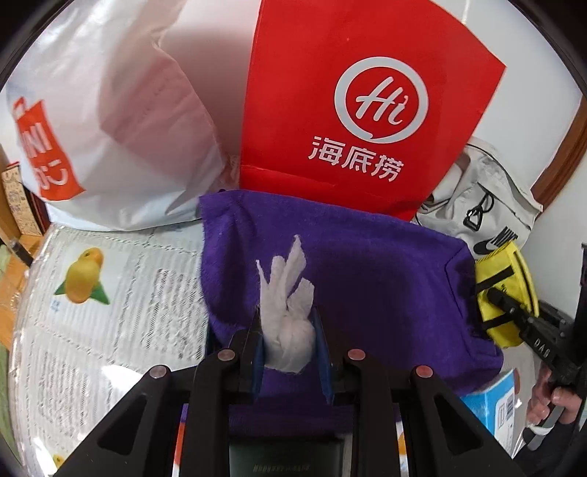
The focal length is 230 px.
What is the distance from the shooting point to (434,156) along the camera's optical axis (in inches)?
7.16

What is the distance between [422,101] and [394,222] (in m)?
0.144

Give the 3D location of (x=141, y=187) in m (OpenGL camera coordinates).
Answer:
(-0.120, 0.054, -0.148)

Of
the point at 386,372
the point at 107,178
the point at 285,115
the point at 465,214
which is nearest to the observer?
the point at 386,372

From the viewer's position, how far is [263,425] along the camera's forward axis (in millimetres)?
129

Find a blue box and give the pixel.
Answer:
(491, 407)

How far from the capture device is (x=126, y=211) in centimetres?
16.0

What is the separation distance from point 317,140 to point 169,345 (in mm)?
219

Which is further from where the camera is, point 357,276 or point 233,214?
point 357,276

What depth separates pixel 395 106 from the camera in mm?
146

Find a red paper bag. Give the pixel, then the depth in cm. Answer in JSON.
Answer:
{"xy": [348, 110], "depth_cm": 15.6}

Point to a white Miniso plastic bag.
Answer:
(91, 128)

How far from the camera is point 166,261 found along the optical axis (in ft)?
0.638

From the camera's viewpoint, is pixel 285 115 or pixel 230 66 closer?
pixel 285 115

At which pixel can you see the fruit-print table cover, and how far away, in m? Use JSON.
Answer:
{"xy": [110, 294], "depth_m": 0.161}

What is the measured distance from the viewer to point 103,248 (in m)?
0.180

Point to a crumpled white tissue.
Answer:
(287, 315)

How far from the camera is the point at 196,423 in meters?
0.043

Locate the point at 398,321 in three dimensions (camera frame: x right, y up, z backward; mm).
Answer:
(114, -70, -211)

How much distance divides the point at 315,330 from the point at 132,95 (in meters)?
0.172

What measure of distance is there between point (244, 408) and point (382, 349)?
136 millimetres

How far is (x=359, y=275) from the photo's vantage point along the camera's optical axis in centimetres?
23.1

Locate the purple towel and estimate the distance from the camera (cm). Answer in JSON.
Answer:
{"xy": [367, 294], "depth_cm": 22.1}
